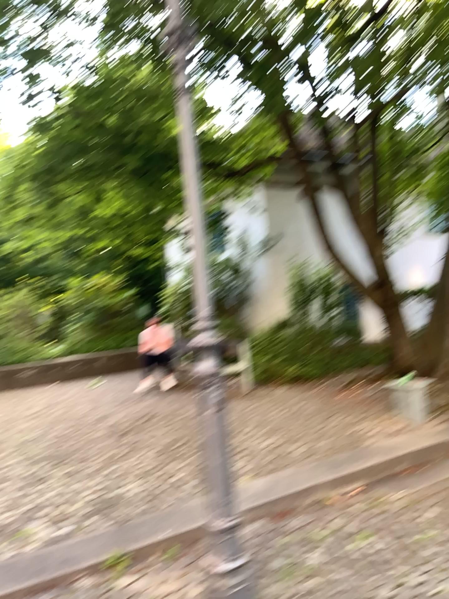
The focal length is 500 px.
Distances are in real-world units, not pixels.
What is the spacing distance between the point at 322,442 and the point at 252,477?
105 cm

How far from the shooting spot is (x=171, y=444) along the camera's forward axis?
4.66 m

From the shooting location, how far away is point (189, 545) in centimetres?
288

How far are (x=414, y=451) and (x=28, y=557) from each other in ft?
10.7

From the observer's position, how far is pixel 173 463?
13.6ft

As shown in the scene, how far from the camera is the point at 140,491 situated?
357 centimetres

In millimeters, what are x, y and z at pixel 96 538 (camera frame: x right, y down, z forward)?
(-740, 1421, 2904)

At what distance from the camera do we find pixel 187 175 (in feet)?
6.96

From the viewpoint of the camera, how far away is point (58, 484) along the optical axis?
3.82 meters

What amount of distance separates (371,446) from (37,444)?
3.21 m

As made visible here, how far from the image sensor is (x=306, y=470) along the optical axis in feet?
12.8

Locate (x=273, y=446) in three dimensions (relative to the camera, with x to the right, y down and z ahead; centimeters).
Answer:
(45, 138, 450)

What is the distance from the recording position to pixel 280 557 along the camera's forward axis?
2.72 meters

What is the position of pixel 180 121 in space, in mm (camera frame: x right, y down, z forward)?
(-185, -731, 2139)

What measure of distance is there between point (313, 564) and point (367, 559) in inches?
11.8

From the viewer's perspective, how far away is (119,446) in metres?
4.70
